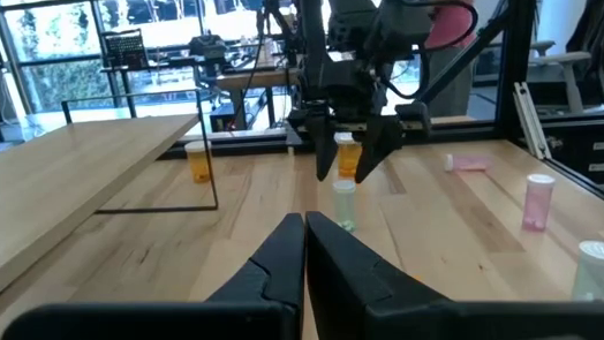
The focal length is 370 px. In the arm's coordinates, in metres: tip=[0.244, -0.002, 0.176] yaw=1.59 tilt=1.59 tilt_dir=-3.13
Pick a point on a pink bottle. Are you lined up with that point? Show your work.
Pink bottle: pixel (538, 190)
Going straight down, the gripper lands: below the image
Offset right in the image: about 0.281 m
Offset up in the image: about 0.283 m
Image right, in the arm's axes = (cos(yaw), sin(yaw)) = (cos(1.59), sin(1.59)) = (-0.019, 1.000)
Image up, in the arm's axes = (-sin(yaw), cos(yaw)) = (-1.000, -0.019)
Move = offset right * image right + offset up * image up = 0.281 * (-0.019, 1.000) + 0.283 * (-1.000, -0.019) = (-0.288, 0.276) m
Target = tip + move = (0.244, -0.002) + (-0.288, 0.276) = (-0.044, 0.274) m
Length of the move = sqrt((-0.288)^2 + 0.276^2) = 0.399 m
Lined up (within 0.02 m)? 0.399 >= 0.02, so no
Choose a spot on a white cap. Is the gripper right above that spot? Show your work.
White cap: pixel (603, 254)
Going straight down, the gripper lands: below the image
Offset right in the image: about 0.239 m
Offset up in the image: about 0.150 m
Image right, in the arm's axes = (cos(yaw), sin(yaw)) = (cos(1.59), sin(1.59)) = (-0.019, 1.000)
Image up, in the arm's axes = (-sin(yaw), cos(yaw)) = (-1.000, -0.019)
Move = offset right * image right + offset up * image up = 0.239 * (-0.019, 1.000) + 0.150 * (-1.000, -0.019) = (-0.155, 0.236) m
Target = tip + move = (0.244, -0.002) + (-0.155, 0.236) = (0.089, 0.234) m
Length of the move = sqrt((-0.155)^2 + 0.236^2) = 0.282 m
Lined up (within 0.02 m)? 0.282 >= 0.02, so no
